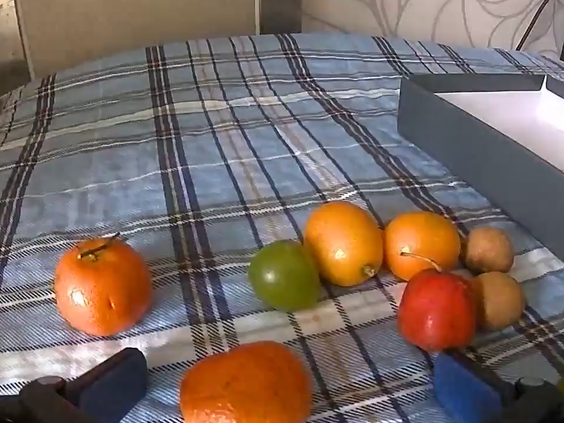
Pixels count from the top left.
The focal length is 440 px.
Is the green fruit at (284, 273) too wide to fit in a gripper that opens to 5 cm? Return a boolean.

false

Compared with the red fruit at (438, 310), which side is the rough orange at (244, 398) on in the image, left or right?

left

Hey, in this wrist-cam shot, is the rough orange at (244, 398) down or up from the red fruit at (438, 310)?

down

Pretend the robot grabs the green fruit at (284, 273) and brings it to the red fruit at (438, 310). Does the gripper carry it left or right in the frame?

right

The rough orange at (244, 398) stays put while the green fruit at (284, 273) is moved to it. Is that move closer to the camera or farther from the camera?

closer

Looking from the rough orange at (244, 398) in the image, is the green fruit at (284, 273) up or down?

up

